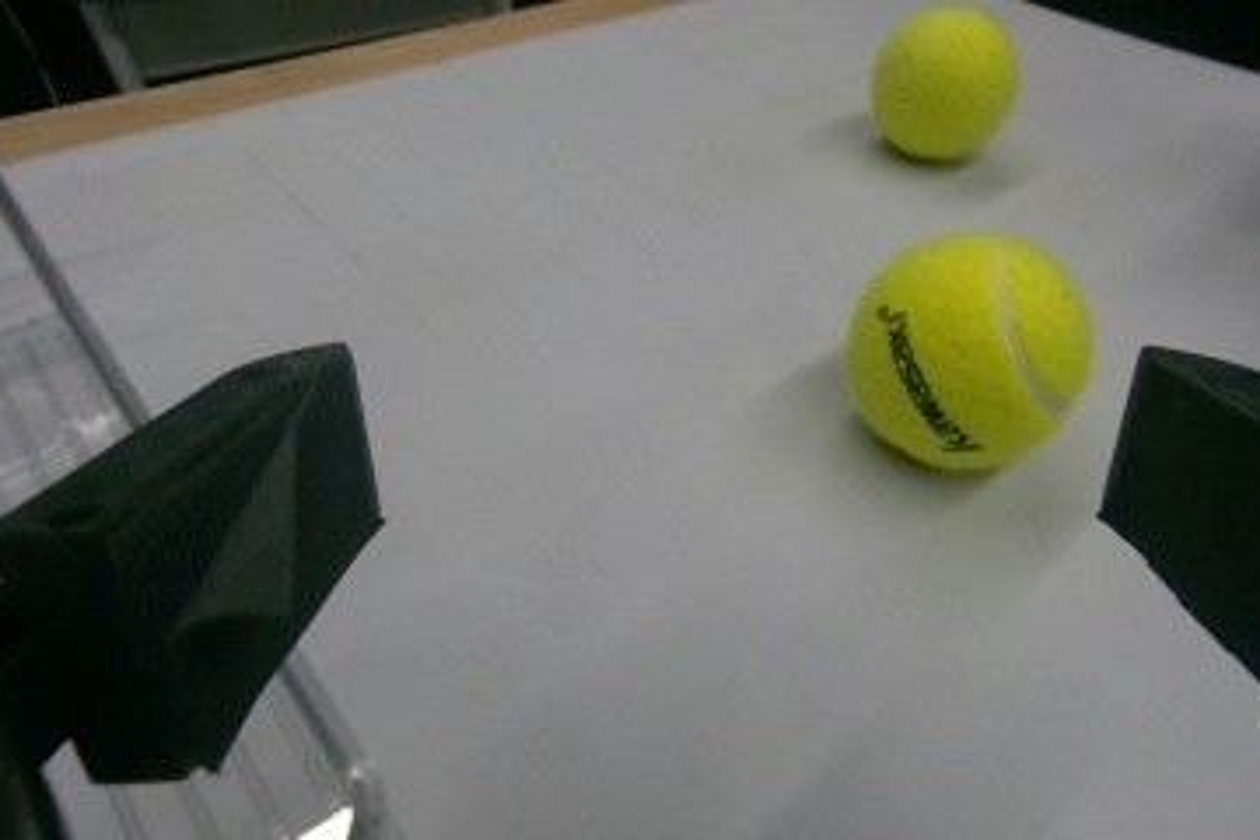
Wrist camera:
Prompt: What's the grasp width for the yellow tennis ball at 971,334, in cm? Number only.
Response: 6.4

